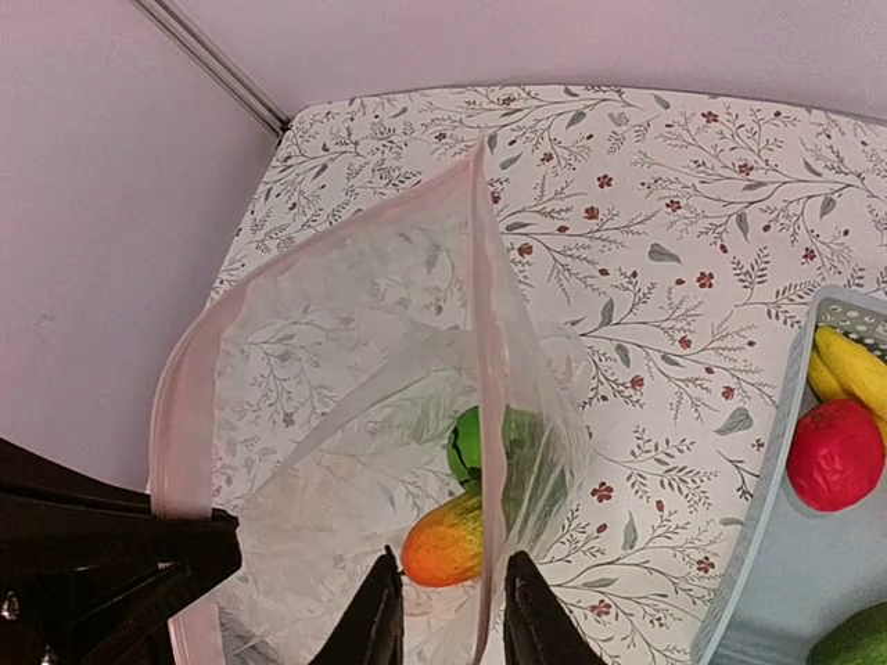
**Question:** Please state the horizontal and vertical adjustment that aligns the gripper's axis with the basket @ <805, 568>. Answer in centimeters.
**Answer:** Move 27.5 cm right and 18.7 cm down.

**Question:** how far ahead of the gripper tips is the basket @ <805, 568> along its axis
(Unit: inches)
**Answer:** 3.6 in more.

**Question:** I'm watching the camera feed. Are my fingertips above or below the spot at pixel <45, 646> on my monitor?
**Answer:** The fingertips appear above the spot at pixel <45, 646> in the picture.

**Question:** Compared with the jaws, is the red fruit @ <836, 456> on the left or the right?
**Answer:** From what I can see, right.

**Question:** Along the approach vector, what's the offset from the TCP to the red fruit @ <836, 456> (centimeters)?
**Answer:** Around 10.5 cm forward.

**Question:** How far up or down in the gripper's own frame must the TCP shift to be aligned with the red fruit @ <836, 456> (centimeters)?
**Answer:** Shift 8.2 cm down.

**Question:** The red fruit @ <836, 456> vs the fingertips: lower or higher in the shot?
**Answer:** In the shot, the red fruit @ <836, 456> appears higher than the fingertips.

